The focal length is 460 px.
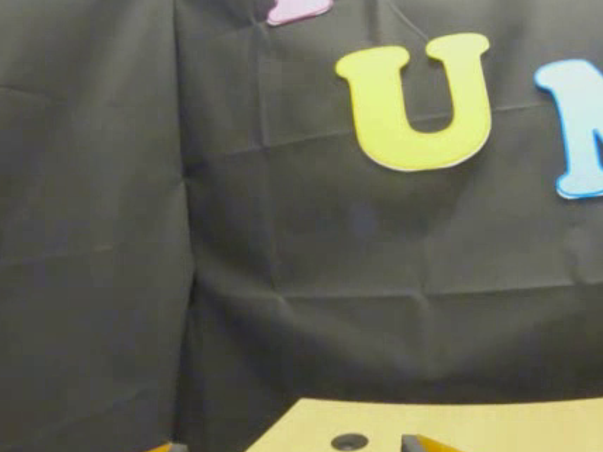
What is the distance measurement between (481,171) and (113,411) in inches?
43.34

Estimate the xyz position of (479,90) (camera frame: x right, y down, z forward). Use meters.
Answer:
(0.343, -0.297, 0.779)

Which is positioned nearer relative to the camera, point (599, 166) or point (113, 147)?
point (599, 166)

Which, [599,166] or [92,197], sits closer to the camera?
[599,166]

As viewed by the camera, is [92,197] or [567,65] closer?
[567,65]

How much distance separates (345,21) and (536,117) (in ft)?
1.546

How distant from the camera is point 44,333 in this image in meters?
0.863

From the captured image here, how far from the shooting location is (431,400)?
84.1cm

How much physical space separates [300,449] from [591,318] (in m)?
0.588

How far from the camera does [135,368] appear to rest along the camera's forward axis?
110.6 cm

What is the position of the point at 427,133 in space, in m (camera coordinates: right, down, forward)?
(0.246, -0.207, 0.832)

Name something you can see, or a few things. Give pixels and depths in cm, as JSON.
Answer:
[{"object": "tan wooden table", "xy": [519, 434], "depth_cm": 56.6}]

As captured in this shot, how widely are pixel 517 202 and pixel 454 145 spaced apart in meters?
0.172

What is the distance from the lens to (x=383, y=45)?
860mm

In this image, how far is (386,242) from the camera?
0.897 m

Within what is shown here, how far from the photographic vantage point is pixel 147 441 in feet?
3.639

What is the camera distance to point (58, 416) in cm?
84.8

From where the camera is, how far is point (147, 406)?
1125mm
